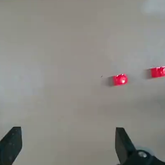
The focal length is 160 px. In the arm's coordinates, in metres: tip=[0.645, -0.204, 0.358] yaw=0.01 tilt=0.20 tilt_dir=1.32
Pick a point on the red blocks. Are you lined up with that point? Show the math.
Red blocks: pixel (120, 79)
Where the gripper would land: (71, 100)
Offset right in the picture ≈ 0.145 m
Offset up in the picture ≈ 0.064 m
Picture right, in the arm's axes = (cos(yaw), sin(yaw)) = (cos(0.01), sin(0.01)) = (1.000, 0.010)
Picture up, in the arm's axes = (-sin(yaw), cos(yaw)) = (-0.010, 1.000)
Move = offset right · picture right + offset up · picture up = 0.145 · (1.000, 0.010) + 0.064 · (-0.010, 1.000) = (0.144, 0.065) m
Goal = tip + move = (0.645, -0.204) + (0.144, 0.065) = (0.789, -0.139) m
Distance to move = √(0.144² + 0.065²) = 0.158 m
Lined up (within 0.02 m)? 0.158 ≥ 0.02, so no
